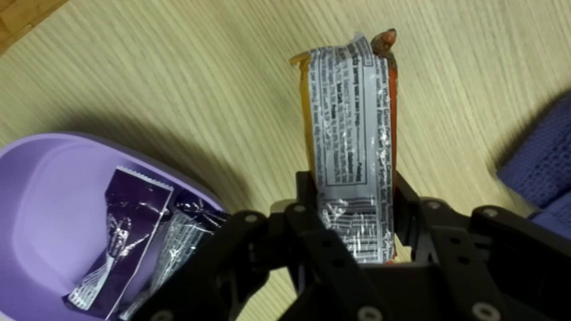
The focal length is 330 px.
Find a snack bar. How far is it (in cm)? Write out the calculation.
Position in the image: (348, 124)
Opposite edges: (309, 160), (395, 144)
Size in pixels = sqrt((395 - 309)^2 + (160 - 144)^2) = 87 px
True size: about 3.9 cm
Distance from the camera = focal length * true size / size in pixels = 330 * 3.9 / 87 = 14.8 cm
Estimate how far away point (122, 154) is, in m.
0.207
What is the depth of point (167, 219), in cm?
23.3
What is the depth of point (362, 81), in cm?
13.6
